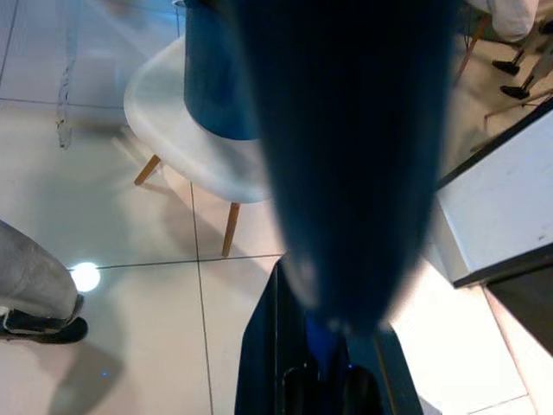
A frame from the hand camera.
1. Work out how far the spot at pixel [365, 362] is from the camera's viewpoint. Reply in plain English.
Around 70 mm.
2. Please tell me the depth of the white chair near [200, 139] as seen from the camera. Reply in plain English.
That's 778 mm.
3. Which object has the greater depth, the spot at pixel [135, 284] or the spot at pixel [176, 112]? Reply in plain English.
Farther: the spot at pixel [135, 284]
